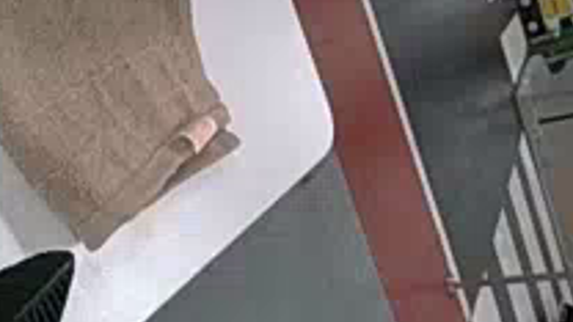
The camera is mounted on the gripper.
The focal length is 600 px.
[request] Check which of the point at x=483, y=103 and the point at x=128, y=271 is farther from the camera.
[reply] point at x=483, y=103
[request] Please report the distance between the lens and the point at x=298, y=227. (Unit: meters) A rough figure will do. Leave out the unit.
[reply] 2.1
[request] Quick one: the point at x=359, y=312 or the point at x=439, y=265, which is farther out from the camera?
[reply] point at x=439, y=265
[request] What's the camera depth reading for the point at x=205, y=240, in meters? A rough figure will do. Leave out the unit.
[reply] 0.4
